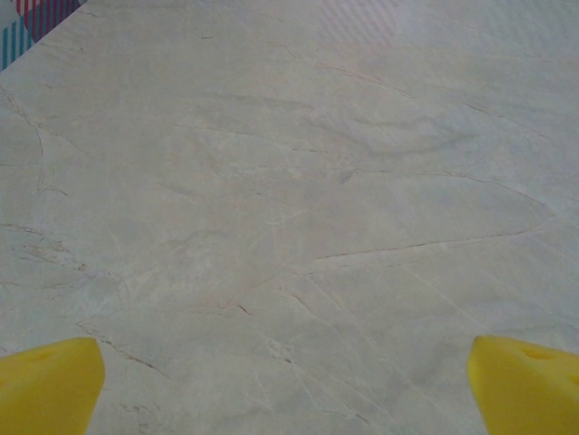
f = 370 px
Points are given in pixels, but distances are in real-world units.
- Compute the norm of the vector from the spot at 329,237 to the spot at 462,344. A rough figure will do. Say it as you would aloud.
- sixty-nine millimetres
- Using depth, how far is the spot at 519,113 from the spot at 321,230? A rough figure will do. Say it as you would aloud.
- one hundred fifty-four millimetres
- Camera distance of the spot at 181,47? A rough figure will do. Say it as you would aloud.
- two hundred seventy-six millimetres
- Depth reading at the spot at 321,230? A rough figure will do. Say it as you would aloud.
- one hundred seventy-three millimetres
